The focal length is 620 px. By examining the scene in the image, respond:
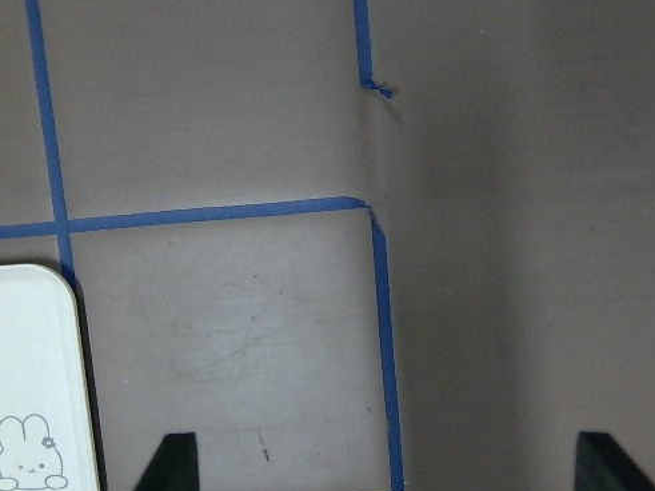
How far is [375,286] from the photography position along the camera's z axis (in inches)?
18.59

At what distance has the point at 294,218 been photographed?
46.7 centimetres

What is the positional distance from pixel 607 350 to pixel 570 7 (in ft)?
0.842

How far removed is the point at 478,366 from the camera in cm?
47.7

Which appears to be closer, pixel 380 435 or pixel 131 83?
pixel 131 83

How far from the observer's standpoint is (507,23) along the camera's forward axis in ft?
1.435

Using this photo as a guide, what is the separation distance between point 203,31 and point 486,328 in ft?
1.006

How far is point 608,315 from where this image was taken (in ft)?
1.528

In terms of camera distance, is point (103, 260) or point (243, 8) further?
point (103, 260)

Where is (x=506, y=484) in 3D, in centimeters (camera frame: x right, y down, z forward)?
(14.1, 18.8, 49.1)

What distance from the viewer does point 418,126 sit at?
45.2cm

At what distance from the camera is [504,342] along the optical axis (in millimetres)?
473

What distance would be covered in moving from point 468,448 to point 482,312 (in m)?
0.109

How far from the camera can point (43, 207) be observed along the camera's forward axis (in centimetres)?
47.7

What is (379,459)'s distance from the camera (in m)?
0.493

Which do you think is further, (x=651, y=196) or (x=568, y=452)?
(x=568, y=452)

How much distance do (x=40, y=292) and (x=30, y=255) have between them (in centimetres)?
3.0

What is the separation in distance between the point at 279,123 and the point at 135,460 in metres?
0.291

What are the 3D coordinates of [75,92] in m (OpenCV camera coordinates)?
(-0.187, -0.114, 0.462)

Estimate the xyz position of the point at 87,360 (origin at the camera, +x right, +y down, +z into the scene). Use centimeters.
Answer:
(-18.8, 9.0, 49.3)

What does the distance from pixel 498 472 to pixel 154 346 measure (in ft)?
0.942
